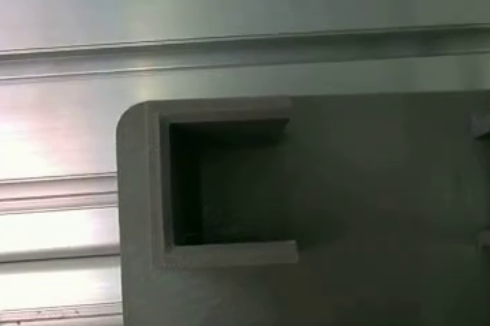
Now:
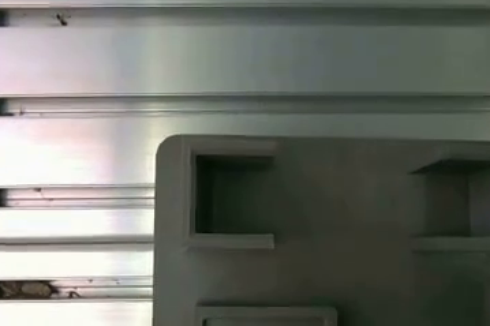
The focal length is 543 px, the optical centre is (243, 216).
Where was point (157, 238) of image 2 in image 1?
[125, 253]
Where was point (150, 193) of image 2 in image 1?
[114, 186]
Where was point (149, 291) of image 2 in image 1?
[121, 323]
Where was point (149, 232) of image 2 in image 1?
[116, 242]
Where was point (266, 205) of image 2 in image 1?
[278, 195]
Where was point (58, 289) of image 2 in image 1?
out of view
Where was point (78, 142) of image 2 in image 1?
[7, 120]
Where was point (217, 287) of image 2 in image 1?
[215, 314]
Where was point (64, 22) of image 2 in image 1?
out of view
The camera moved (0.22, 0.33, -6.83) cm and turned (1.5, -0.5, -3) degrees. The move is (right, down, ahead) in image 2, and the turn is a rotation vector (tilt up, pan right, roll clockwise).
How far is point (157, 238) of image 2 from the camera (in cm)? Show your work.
Same point in image 1: (125, 253)
Lens distortion: small
With the camera's turn undone = (125, 253) rotated by (-1.5, 0.5, 3) degrees = (128, 261)
Disparity in x = 128 - 157 = -29 px
Pixels from centre = 128 - 243 = -115 px
Depth = (focal length * move right - pixels from centre * move ahead) / disparity = (543 * 0.22 - (-115) * (-6.83)) / (-29) = (119.46 - 785.45) / (-29) = -665.99 / (-29) = 23.0 cm
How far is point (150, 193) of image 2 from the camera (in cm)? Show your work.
Same point in image 1: (114, 186)
Lens distortion: small
With the camera's turn undone = (114, 186) rotated by (-1.5, 0.5, 3) degrees = (121, 194)
Disparity in x = 121 - 150 = -29 px
Pixels from centre = 121 - 243 = -122 px
Depth = (focal length * move right - pixels from centre * move ahead) / disparity = (543 * 0.22 - (-122) * (-6.83)) / (-29) = (119.46 - 833.26) / (-29) = -713.8 / (-29) = 24.6 cm
